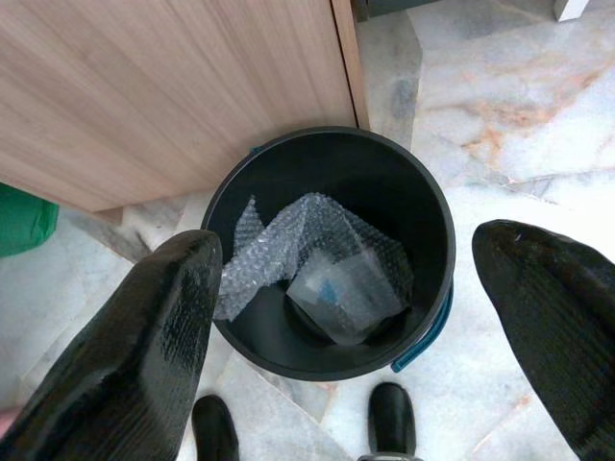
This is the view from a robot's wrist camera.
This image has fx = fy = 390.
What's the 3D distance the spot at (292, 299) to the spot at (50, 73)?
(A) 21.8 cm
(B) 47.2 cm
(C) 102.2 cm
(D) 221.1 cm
(B) 47.2 cm
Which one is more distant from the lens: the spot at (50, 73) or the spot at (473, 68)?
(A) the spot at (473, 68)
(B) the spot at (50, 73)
(A) the spot at (473, 68)
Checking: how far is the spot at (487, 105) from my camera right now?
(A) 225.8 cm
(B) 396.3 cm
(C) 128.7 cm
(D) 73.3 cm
(D) 73.3 cm
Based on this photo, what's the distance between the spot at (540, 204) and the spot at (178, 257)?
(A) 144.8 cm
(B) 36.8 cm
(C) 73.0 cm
(C) 73.0 cm
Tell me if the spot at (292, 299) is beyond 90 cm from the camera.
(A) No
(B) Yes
(A) No
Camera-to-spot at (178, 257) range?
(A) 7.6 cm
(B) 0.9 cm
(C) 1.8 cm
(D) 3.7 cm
(A) 7.6 cm
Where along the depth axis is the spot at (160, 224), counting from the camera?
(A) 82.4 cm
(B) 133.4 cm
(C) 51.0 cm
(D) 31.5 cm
(A) 82.4 cm
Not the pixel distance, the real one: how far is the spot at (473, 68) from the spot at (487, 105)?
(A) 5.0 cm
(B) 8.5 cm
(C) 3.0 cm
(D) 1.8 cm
(B) 8.5 cm
